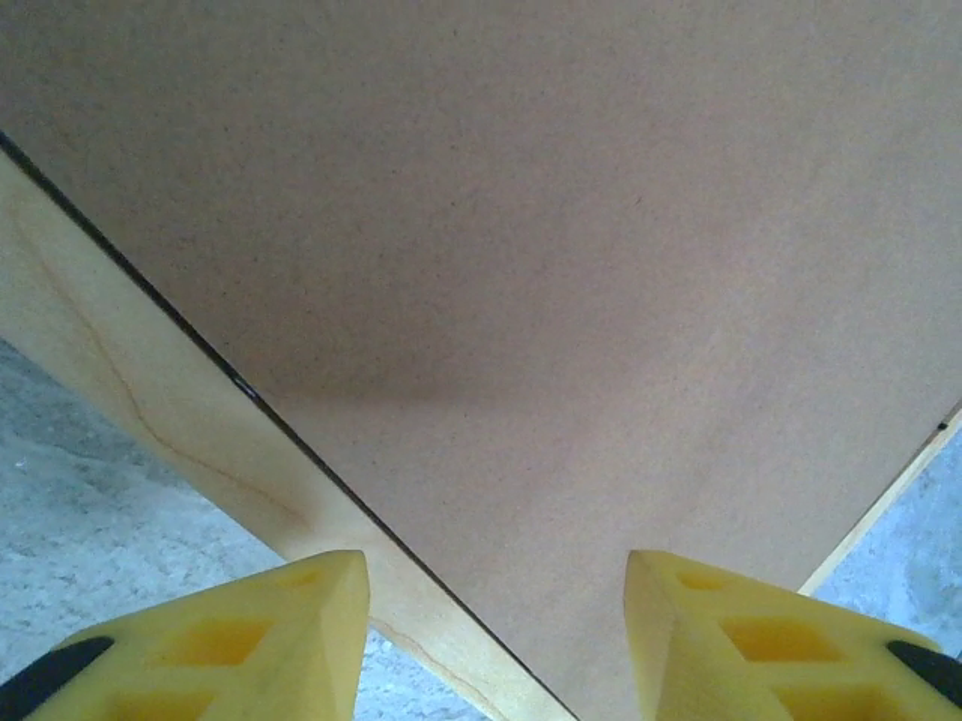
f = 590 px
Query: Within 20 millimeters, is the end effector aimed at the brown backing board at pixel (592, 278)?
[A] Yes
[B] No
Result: B
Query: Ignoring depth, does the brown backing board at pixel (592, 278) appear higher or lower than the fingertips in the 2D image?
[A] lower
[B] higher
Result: B
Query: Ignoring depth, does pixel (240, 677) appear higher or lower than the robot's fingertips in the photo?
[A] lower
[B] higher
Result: A
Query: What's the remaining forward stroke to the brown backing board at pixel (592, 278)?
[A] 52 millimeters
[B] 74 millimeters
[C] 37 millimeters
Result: A
